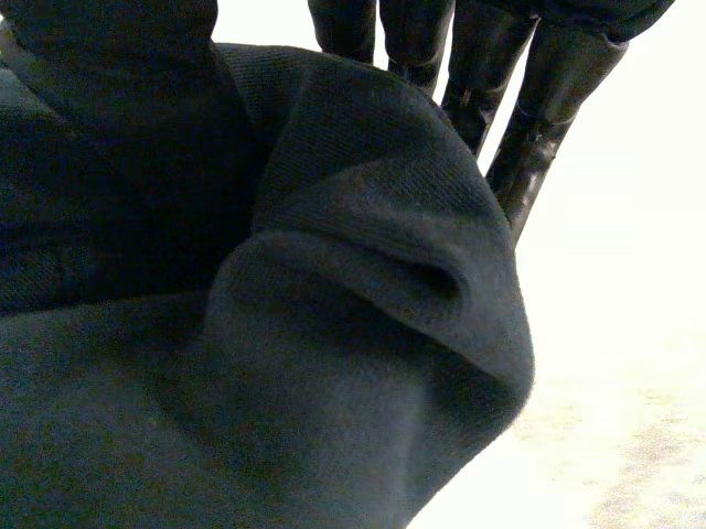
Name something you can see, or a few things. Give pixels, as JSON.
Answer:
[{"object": "cloth", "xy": [332, 332]}]

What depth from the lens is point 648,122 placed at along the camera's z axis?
455mm
